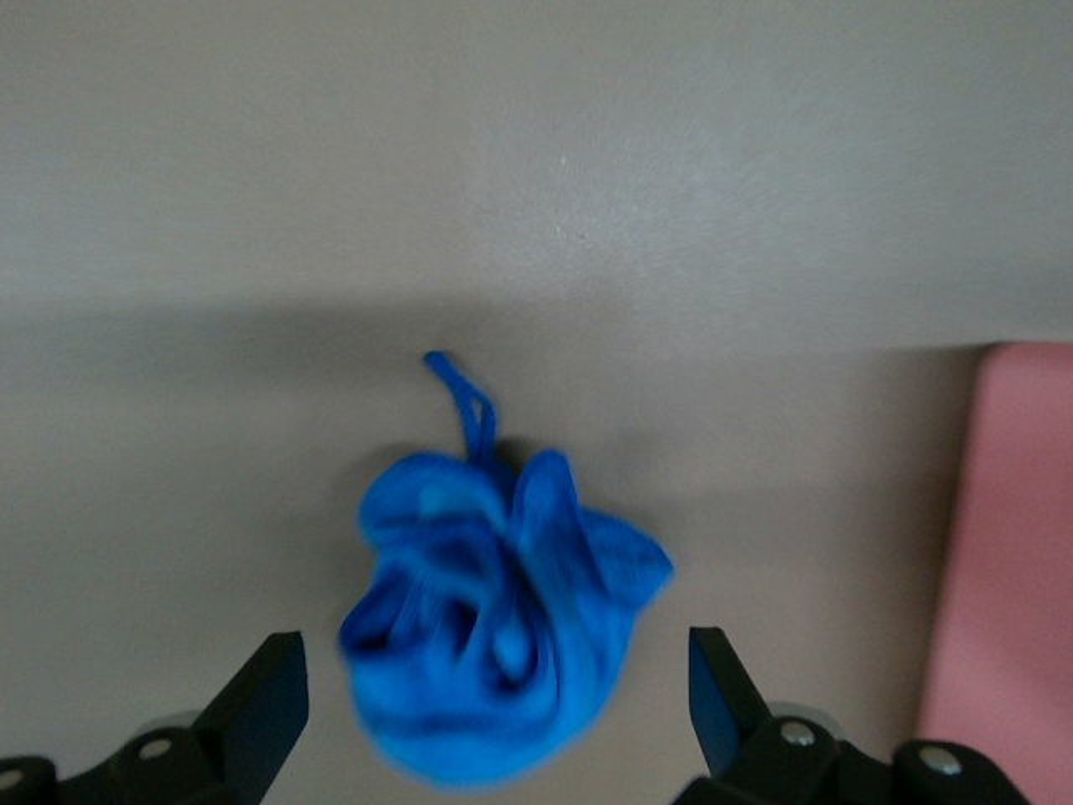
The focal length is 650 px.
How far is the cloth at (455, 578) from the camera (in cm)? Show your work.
Physical size ≈ 10.5 cm
Edges: (361, 530), (621, 663)
Apparent size = sqrt((621 - 361)^2 + (663 - 530)^2) = 292 px
Depth = focal length * physical size / apparent size = 650 * 10.5 / 292 = 23.4 cm
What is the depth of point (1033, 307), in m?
0.24
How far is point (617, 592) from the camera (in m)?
0.24
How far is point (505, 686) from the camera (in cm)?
22.5
